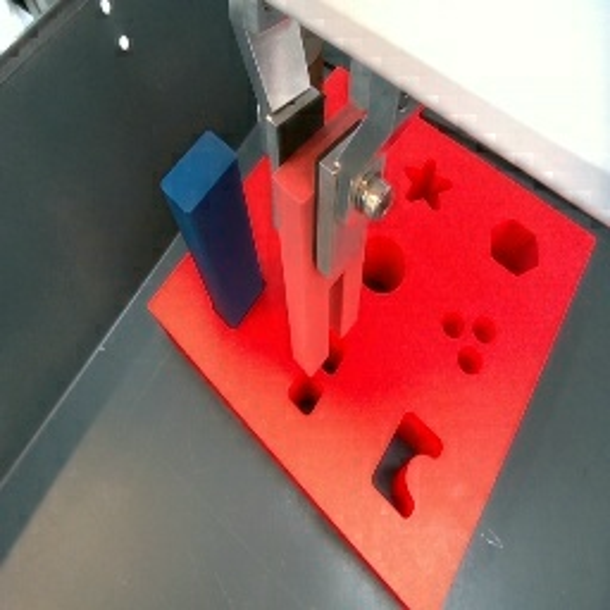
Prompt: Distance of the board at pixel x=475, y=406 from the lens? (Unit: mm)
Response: 227 mm.

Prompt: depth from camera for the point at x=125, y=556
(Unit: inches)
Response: 10.0 in.

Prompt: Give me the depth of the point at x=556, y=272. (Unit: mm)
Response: 254 mm.

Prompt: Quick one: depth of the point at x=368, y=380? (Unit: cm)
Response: 23.6 cm.

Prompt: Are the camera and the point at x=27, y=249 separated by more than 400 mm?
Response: No.

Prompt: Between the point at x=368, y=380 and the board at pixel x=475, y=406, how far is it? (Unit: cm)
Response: 6.6 cm.

